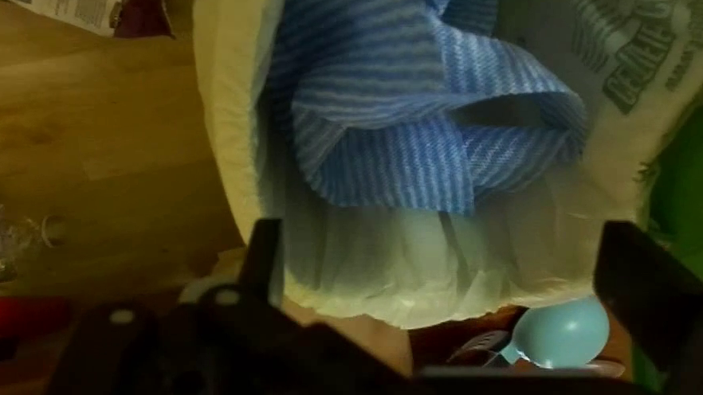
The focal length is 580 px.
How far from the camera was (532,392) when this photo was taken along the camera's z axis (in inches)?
3.72

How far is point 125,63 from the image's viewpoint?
1.368ft

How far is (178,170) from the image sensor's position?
49.3cm

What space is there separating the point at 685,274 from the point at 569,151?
0.543 ft

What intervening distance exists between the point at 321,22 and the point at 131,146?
29.2 centimetres

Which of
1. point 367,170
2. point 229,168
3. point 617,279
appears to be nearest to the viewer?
point 617,279

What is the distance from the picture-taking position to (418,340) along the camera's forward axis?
451 millimetres

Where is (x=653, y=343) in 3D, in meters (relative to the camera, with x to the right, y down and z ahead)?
(0.068, 0.033, 0.136)

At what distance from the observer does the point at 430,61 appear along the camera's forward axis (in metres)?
0.216

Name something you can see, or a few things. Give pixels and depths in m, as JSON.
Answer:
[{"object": "striped cloth", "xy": [371, 70], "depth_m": 0.229}, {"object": "light-blue utensil", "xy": [562, 334], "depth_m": 0.433}]

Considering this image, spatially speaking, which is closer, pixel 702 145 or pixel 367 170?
pixel 702 145

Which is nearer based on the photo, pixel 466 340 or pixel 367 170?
pixel 367 170

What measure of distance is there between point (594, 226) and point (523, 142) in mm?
52

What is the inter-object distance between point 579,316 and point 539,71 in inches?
9.80

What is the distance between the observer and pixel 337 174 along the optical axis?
29.4 cm

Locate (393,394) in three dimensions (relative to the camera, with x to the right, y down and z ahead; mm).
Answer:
(6, 28, 83)

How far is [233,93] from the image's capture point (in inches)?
8.26

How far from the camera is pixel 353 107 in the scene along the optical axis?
0.239 metres
